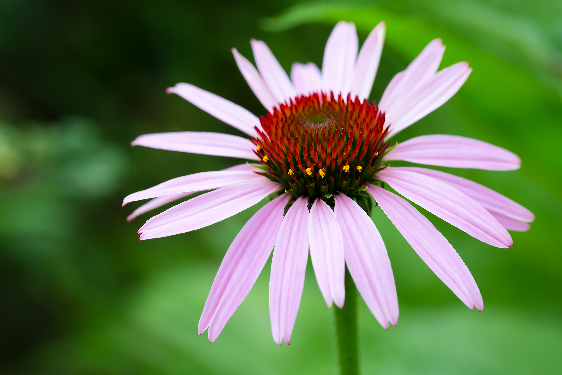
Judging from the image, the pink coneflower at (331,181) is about ninety-three millimetres long.
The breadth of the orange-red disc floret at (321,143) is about thirty-three millimetres.
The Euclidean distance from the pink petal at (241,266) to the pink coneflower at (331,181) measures thirty millimetres.
